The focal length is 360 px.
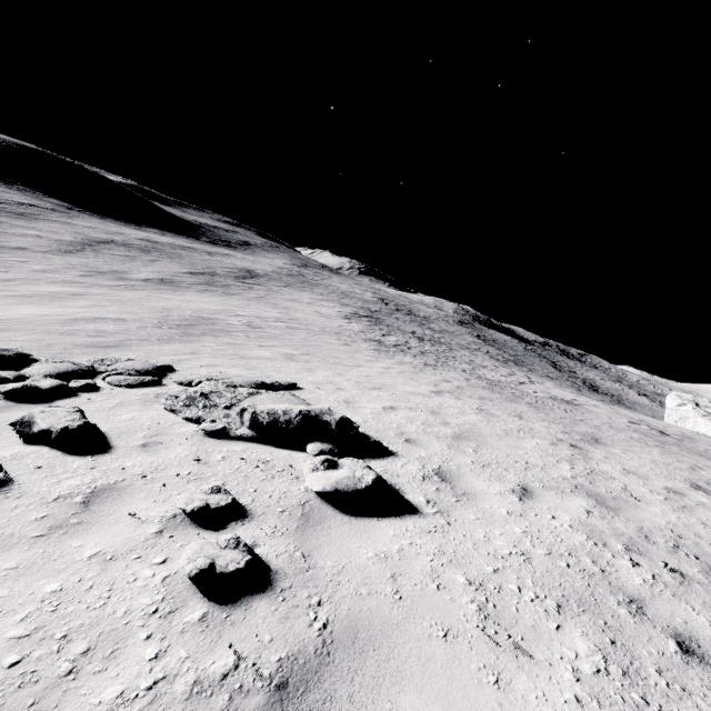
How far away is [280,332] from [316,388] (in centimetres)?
1279

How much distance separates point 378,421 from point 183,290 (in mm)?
30123

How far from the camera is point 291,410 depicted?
223 inches

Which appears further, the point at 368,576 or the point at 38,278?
the point at 38,278

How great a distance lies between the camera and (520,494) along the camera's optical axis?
188 inches

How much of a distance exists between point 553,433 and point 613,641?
6.91m

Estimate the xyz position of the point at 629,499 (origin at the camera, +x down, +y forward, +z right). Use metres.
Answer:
(2.13, 5.25, 4.05)

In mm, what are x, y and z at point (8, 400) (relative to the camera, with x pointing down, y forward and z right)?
(810, 6398, -6248)

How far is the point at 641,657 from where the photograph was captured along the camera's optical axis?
8.17 feet

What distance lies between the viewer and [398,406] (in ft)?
29.9

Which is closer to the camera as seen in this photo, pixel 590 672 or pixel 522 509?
pixel 590 672

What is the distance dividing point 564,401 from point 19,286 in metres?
32.7

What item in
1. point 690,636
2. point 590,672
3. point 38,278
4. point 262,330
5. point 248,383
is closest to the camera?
point 590,672

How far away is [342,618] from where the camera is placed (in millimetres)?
2529

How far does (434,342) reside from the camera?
41750mm

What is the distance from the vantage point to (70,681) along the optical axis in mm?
1936

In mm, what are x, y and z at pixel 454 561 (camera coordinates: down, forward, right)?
(1898, 3273, 916)

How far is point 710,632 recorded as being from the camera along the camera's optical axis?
2781mm

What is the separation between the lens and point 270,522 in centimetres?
356

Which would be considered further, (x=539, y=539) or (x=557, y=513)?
(x=557, y=513)

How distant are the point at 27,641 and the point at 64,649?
25 centimetres

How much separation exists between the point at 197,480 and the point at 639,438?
12384 mm

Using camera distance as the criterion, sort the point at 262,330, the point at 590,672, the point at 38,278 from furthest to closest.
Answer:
the point at 38,278
the point at 262,330
the point at 590,672
